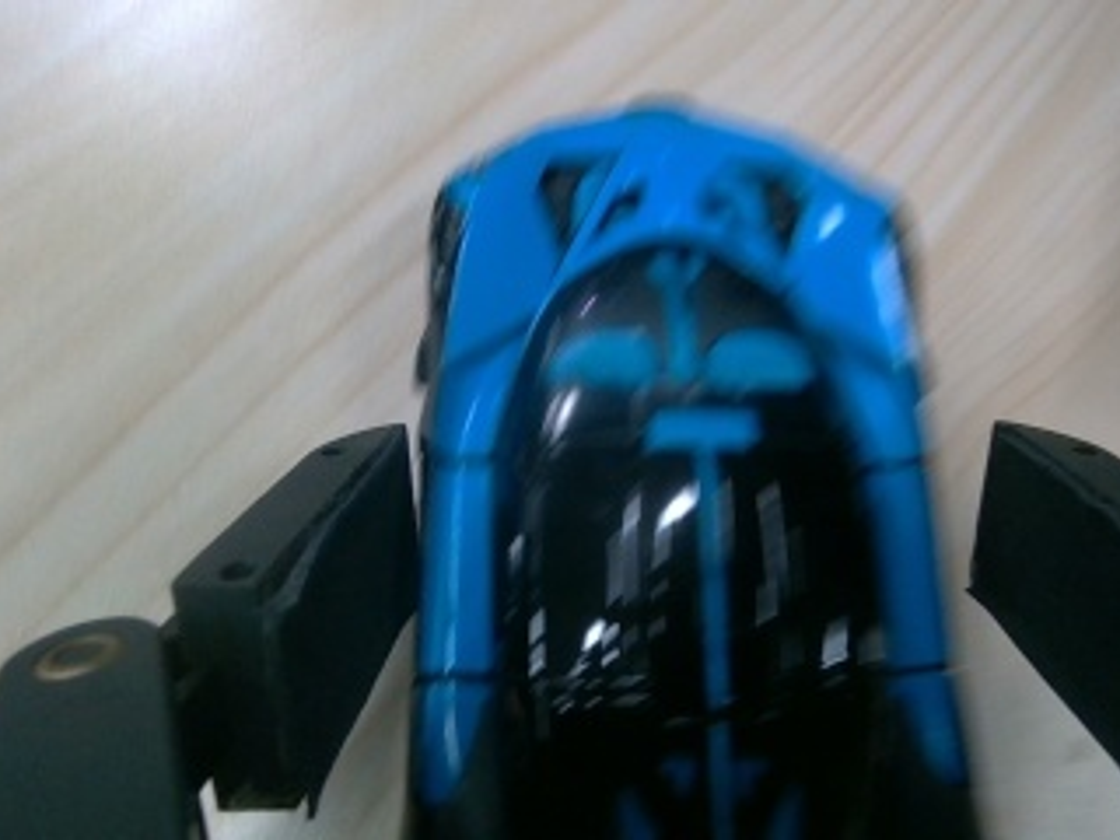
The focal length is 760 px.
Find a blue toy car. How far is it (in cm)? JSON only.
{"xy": [684, 684], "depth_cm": 7.4}
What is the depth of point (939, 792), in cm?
7.4
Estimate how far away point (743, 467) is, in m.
0.080
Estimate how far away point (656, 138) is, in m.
0.094
